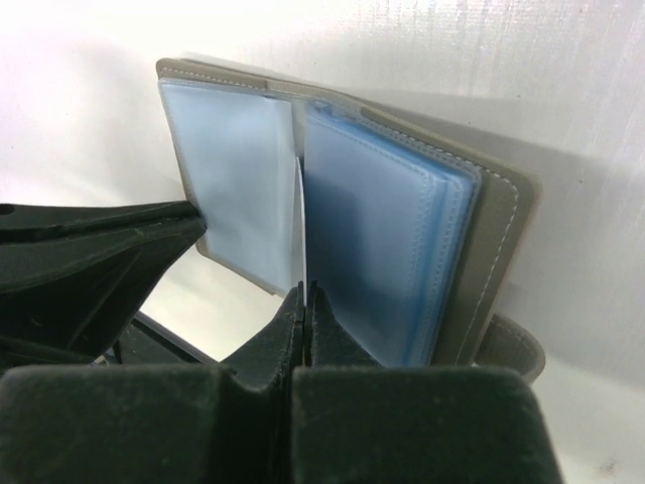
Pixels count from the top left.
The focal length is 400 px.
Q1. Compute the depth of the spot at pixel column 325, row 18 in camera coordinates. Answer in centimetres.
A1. About 12.3 centimetres

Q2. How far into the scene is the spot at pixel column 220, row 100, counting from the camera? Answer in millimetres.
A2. About 153 millimetres

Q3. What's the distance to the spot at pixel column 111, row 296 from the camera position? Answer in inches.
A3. About 7.2 inches

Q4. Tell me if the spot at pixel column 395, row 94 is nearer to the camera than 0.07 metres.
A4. Nope

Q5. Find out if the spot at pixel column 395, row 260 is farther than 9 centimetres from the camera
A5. Yep

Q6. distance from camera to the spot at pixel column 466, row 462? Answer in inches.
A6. About 1.1 inches

